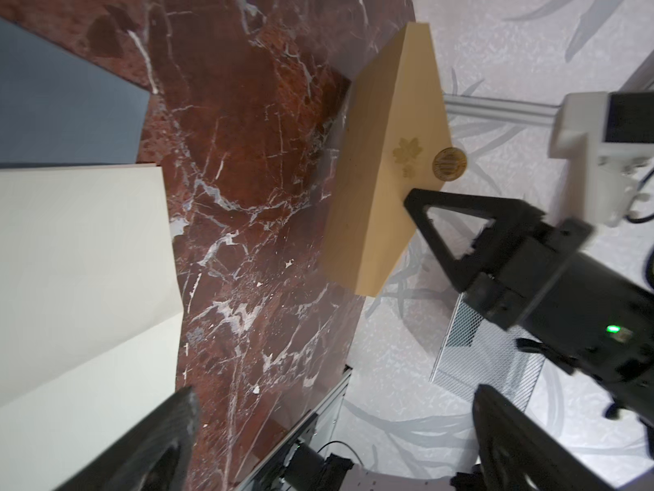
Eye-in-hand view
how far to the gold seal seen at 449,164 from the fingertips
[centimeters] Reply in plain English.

Right now, the gold seal seen at 449,164 is 18.2 centimeters from the gripper tips.

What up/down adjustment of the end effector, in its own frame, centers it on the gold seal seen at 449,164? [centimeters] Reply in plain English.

The TCP, moving up or down in the tool frame to center on the gold seal seen at 449,164, needs to go 4.3 centimeters up.

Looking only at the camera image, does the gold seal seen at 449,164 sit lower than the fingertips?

No.

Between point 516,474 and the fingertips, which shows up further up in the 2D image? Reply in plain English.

The fingertips are further up in the 2D image.

